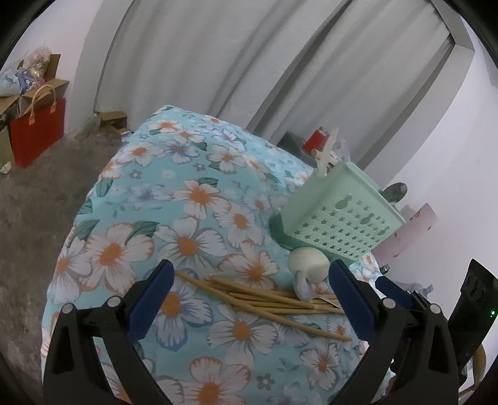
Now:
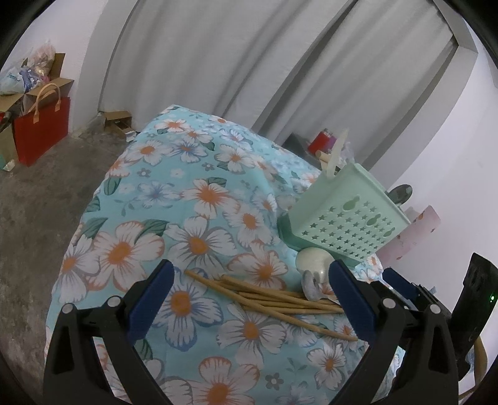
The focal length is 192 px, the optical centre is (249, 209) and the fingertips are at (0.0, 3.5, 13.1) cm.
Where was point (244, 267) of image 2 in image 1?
[234, 268]
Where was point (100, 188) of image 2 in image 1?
[93, 191]
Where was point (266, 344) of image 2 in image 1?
[257, 345]
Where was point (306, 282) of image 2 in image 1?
[299, 282]
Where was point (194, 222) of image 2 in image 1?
[184, 223]
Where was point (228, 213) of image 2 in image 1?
[219, 213]
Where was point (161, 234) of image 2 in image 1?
[151, 235]
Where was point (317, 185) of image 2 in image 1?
[308, 184]
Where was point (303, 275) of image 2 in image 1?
[295, 275]
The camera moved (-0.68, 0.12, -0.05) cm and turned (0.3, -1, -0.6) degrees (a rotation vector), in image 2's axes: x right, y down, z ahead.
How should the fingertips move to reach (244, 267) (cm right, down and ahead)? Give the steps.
Match in image 1: (234, 268)
Lens distortion: small
Without the rotation = (234, 268) rotated by (-0.3, 1, 0.6) degrees = (237, 269)
Shift in x = 237 - 244 = -7 px, too small to triangulate
Depth: about 17.0 cm
Right of the camera: about -0.5 cm
Down from the camera: about 5.4 cm
Offset = (right, down, depth) - fingertips = (-0.5, 5.4, 17.0) - (0.0, 3.5, 13.1) = (-0.5, 1.9, 3.9) cm
Between the fingers? no
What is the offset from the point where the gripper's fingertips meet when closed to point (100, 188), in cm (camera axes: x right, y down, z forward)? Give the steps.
Match in image 1: (93, 191)
Lens distortion: too large to triangulate
Depth: about 15.9 cm
Right of the camera: about -15.9 cm
Down from the camera: about -2.2 cm
Offset = (right, down, depth) - fingertips = (-15.9, -2.2, 15.9) - (0.0, 3.5, 13.1) = (-15.9, -5.7, 2.8) cm
Between the fingers? no
